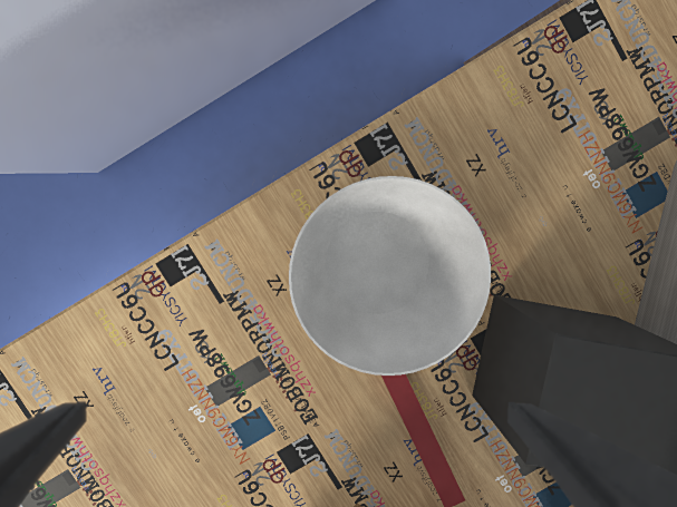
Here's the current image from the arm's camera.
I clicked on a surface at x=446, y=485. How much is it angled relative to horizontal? ~0°
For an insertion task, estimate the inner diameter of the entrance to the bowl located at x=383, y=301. ~0.113 m
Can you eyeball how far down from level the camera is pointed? ~79°
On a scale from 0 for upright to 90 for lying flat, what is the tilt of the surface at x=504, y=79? ~90°
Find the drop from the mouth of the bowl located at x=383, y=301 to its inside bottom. ~0.043 m
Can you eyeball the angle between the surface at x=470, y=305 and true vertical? ~19°
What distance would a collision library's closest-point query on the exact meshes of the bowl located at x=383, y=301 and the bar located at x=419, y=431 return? ~0.022 m
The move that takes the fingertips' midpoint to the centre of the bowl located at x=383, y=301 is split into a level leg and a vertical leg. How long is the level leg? ~0.054 m
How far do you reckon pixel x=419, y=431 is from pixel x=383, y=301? ~0.094 m
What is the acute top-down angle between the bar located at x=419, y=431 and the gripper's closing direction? ~64°
